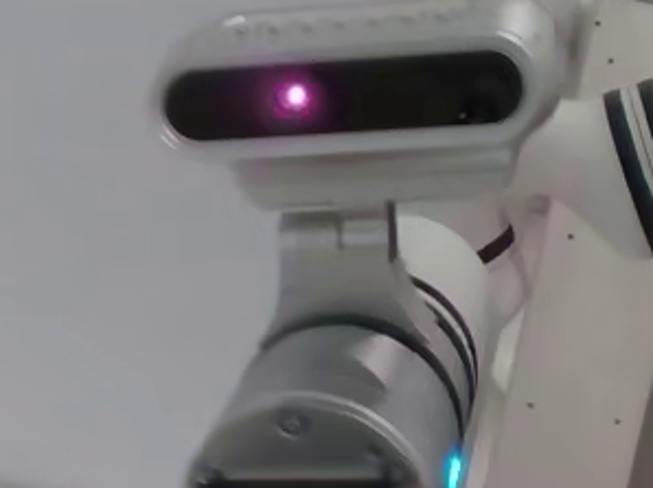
The picture puts the spot at (612, 353) at a depth of 56.2 inches.
The picture puts the spot at (134, 324) at a depth of 27.6 inches.
The picture puts the spot at (31, 152) at a depth of 26.8 inches.
The picture puts the spot at (605, 38) at a depth of 50.8 inches.
The picture puts the spot at (634, 338) at a depth of 56.1 inches.
